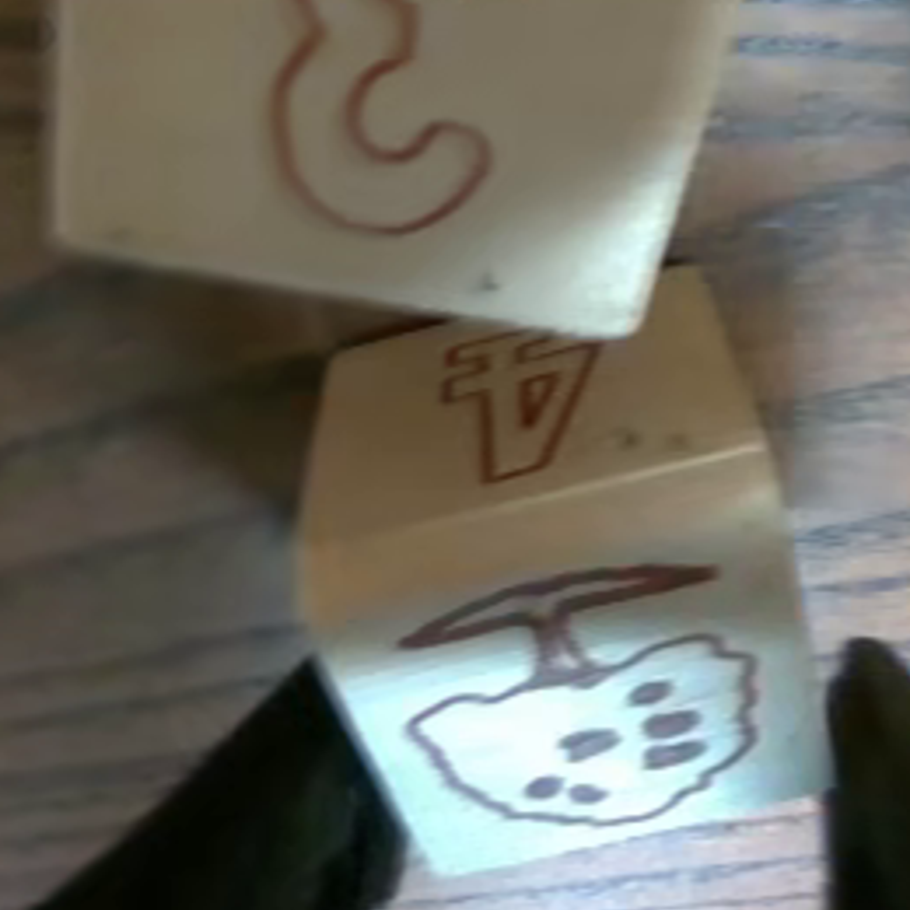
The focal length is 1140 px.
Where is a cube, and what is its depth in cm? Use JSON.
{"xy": [551, 600], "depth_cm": 7.6}
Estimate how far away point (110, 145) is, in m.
0.054
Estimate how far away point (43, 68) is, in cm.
8.1
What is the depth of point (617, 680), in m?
0.079
